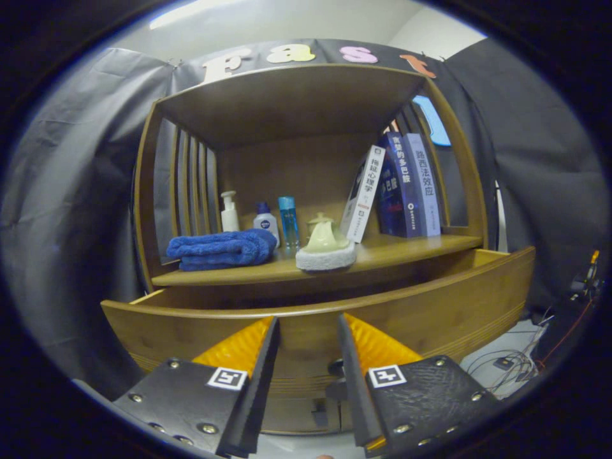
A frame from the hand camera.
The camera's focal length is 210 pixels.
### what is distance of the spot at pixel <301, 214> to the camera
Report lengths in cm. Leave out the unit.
61.0

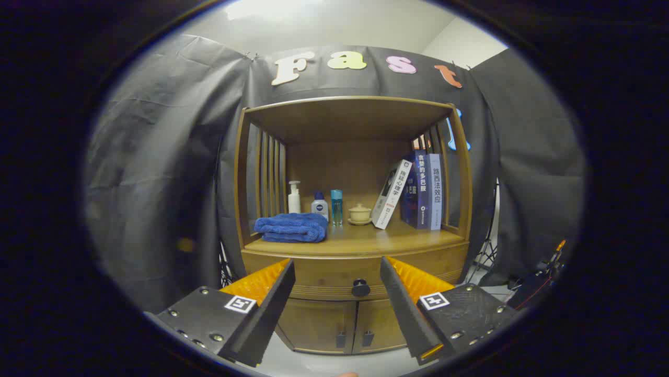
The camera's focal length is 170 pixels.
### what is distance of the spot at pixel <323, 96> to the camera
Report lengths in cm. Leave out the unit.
69.8

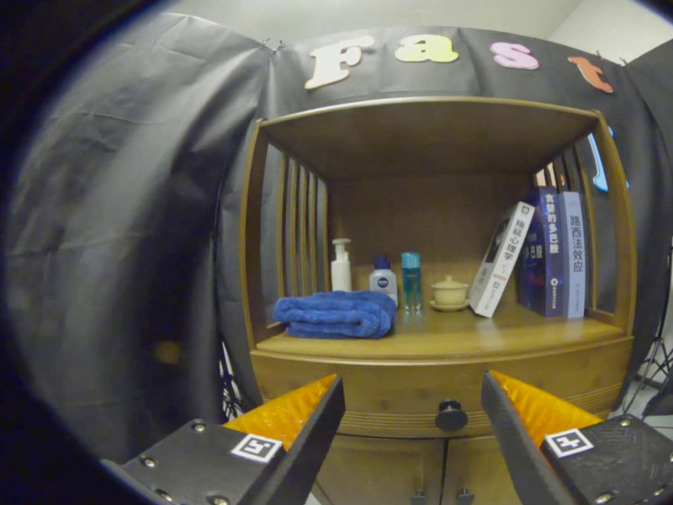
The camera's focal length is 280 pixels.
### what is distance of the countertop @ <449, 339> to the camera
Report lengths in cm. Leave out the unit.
33.8

